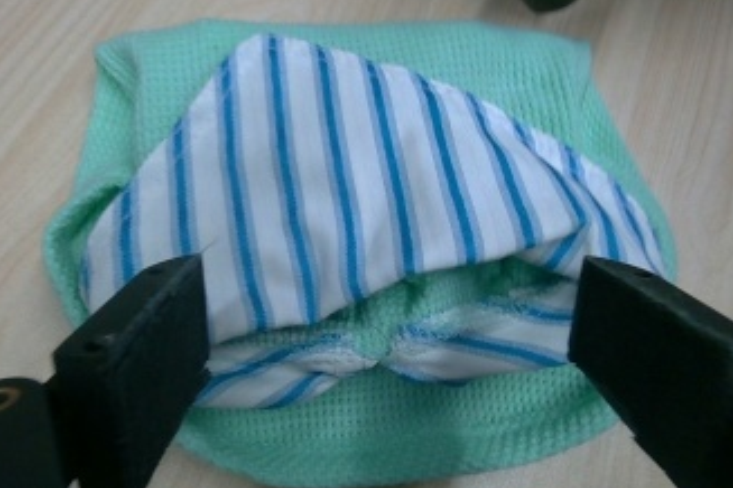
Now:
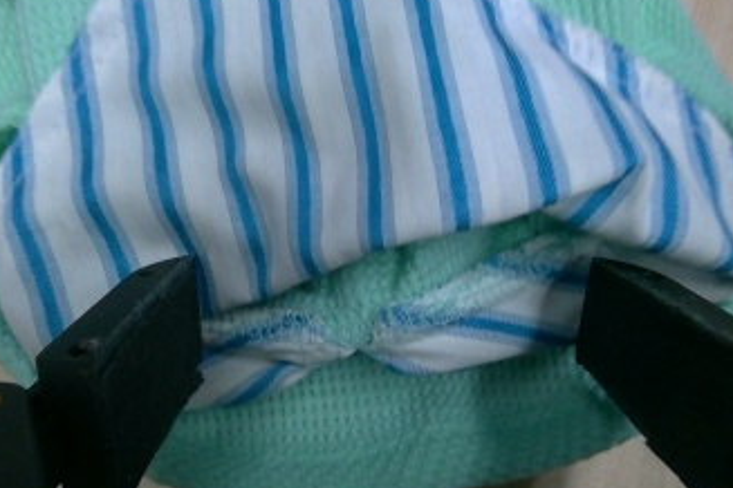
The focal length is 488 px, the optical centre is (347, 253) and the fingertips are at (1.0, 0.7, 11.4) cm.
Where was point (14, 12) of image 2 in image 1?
[130, 101]
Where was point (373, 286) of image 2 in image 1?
[392, 311]
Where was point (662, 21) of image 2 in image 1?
[603, 140]
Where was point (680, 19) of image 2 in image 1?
[616, 140]
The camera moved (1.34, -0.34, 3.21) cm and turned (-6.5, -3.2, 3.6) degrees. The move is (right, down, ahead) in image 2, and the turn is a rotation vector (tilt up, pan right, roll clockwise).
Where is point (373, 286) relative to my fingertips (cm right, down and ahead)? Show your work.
In image 1: (392, 311)
Lens distortion: small
With the camera's turn undone = (392, 311) rotated by (6.5, 3.2, -3.6) degrees = (421, 252)
Parallax in x = 421 - 373 = 48 px
Pixels from centre = 421 - 347 = 74 px
Depth = (focal length × move right - pixels from centre × move ahead) / parallax = (488 × 1.34 - 74 × 3.21) / 48 = (653.92 - 237.54) / 48 = 416.38 / 48 = 8.7 cm
Right of the camera = (x - centre x) × depth / focal length = (373 - 347) × 8.7 / 488 = 0.5 cm
Down from the camera = (y - centre y) × depth / focal length = (286 - 253) × 8.7 / 488 = 0.6 cm
From the fingertips = (right, down, depth) - fingertips = (0.5, 0.6, 8.7) - (1.0, 0.7, 11.4) = (-0.5, -0.1, -2.7) cm
If I closed now, would that point be between the fingertips? maybe
